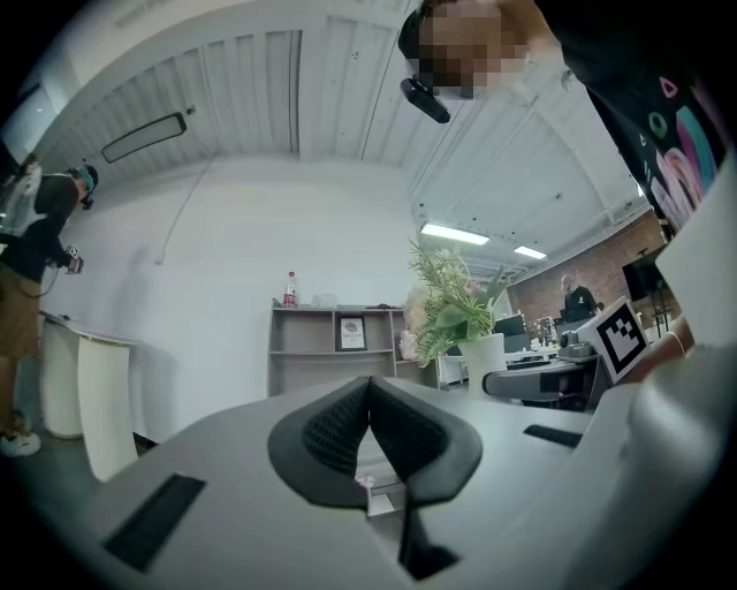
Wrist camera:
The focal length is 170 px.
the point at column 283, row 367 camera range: 679 millimetres.
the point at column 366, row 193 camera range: 1184 millimetres.
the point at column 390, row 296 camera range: 967 millimetres.
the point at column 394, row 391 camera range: 85 millimetres.
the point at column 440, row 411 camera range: 61 millimetres.
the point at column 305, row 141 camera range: 1025 millimetres.
